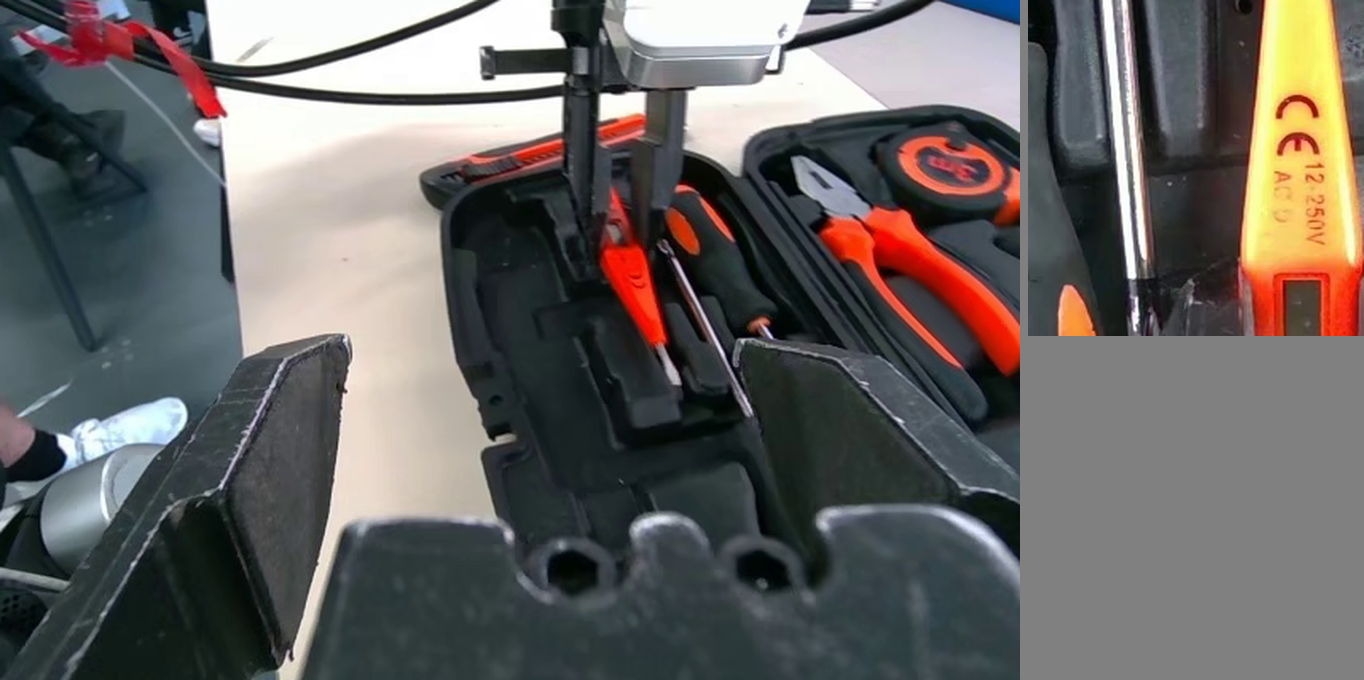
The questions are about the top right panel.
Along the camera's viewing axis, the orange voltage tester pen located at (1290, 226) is 87 millimeters out.
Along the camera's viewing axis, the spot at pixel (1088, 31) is 103 millimeters out.
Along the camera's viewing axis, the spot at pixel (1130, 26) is 102 millimeters out.
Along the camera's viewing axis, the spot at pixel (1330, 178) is 87 millimeters out.
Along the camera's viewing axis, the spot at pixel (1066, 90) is 103 millimeters out.
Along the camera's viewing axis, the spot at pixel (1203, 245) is 111 millimeters out.
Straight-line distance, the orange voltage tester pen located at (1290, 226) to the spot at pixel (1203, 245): 27 millimeters.
